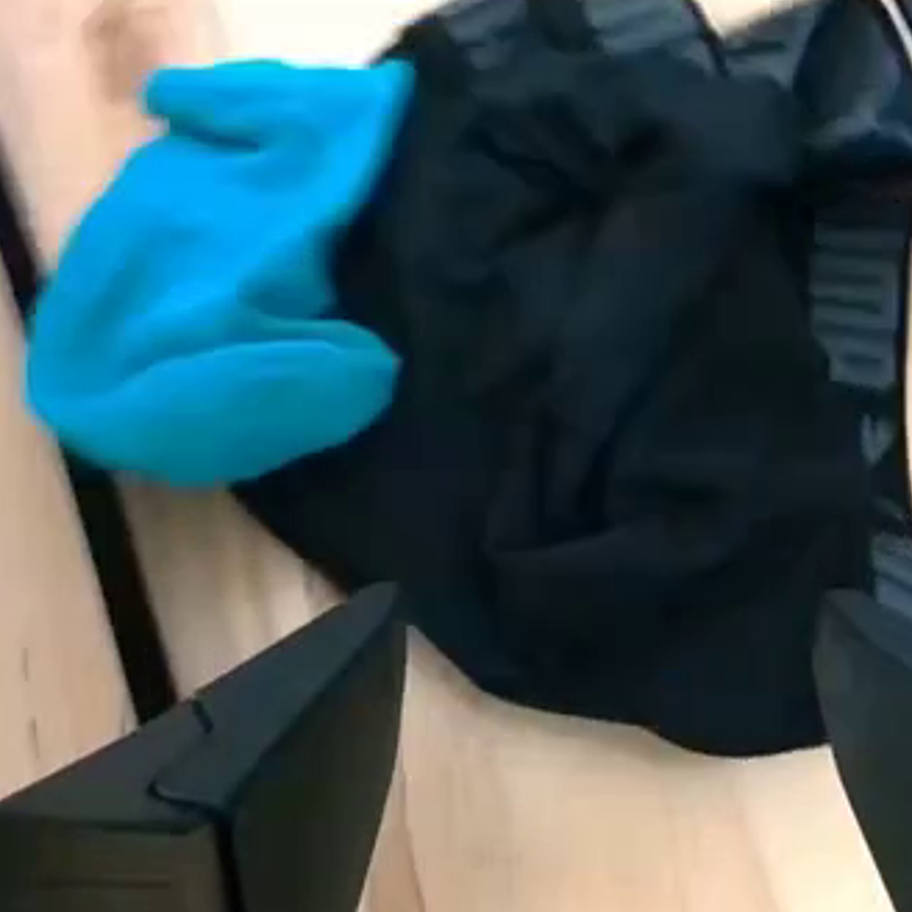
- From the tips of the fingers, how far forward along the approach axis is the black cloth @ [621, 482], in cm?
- 7.9cm
